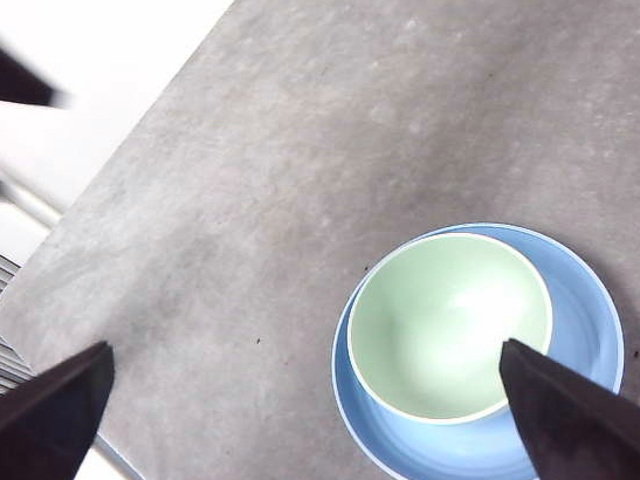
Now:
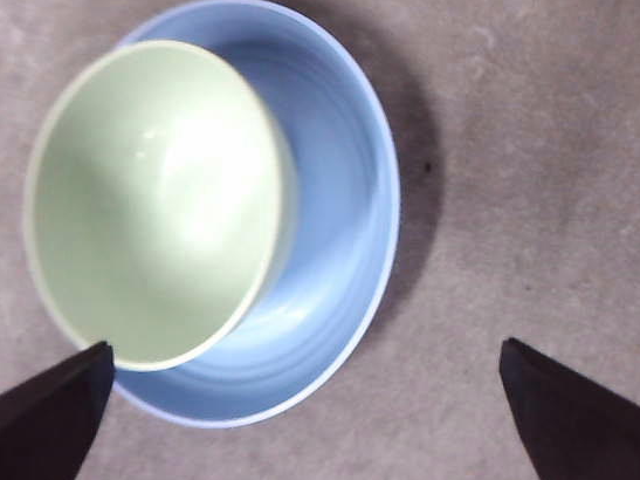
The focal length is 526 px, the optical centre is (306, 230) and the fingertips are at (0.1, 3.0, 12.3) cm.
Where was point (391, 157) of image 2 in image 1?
[619, 332]
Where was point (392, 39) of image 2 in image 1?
[614, 271]
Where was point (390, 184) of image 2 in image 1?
[615, 350]
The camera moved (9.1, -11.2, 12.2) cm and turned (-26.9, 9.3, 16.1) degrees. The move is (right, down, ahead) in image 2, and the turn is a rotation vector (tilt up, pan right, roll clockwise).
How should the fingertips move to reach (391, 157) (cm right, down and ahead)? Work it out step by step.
In image 1: (619, 332)
Lens distortion: small
Corrected for the turn = (619, 332) rotated by (26.9, -9.3, -16.1) degrees = (507, 5)
Parallax in y = 5 - 157 = -152 px
Pixels from centre = 5 - 230 = -225 px
Depth = (focal length × move down - pixels from centre × move ahead) / parallax = (526 × (-11.2) - (-225) × 12.2) / (-152) = (-5891.2 - (-2745)) / (-152) = -3146.2 / (-152) = 20.7 cm
Right of the camera = (x - centre x) × depth / focal length = (391 - 306) × 20.7 / 526 = 3.3 cm
Down from the camera = (y - centre y) × depth / focal length = (157 - 230) × 20.7 / 526 = -2.9 cm
From the fingertips = (right, down, depth) - fingertips = (3.3, -2.9, 20.7) - (0.1, 3.0, 12.3) = (3.2, -5.9, 8.4) cm
Between the fingers? no
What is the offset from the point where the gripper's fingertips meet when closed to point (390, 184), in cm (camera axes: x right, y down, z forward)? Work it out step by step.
In image 1: (615, 350)
Lens distortion: small
Corrected for the turn = (615, 350) rotated by (26.9, -9.3, -16.1) degrees = (504, 25)
Parallax in y = 25 - 184 = -159 px
Pixels from centre = 25 - 230 = -205 px
Depth = (focal length × move down - pixels from centre × move ahead) / parallax = (526 × (-11.2) - (-205) × 12.2) / (-159) = (-5891.2 - (-2501)) / (-159) = -3390.2 / (-159) = 21.3 cm
Right of the camera = (x - centre x) × depth / focal length = (390 - 306) × 21.3 / 526 = 3.4 cm
Down from the camera = (y - centre y) × depth / focal length = (184 - 230) × 21.3 / 526 = -1.9 cm
From the fingertips = (right, down, depth) - fingertips = (3.4, -1.9, 21.3) - (0.1, 3.0, 12.3) = (3.3, -4.9, 9.0) cm
Between the fingers? no
